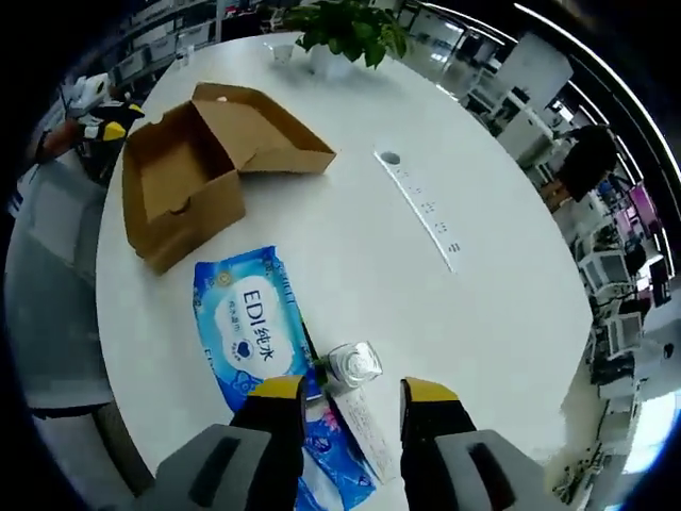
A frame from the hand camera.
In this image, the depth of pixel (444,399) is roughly 79 mm.
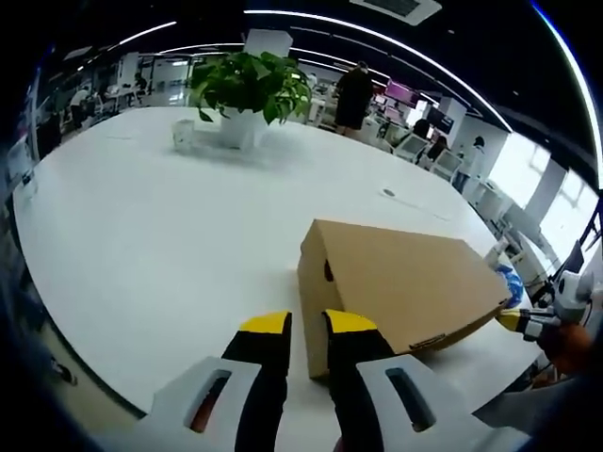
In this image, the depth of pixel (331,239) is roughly 195 mm.
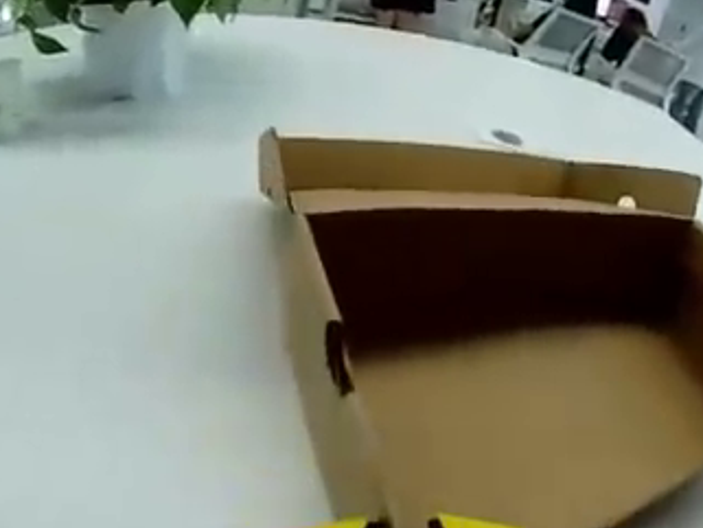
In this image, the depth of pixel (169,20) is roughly 453 mm.
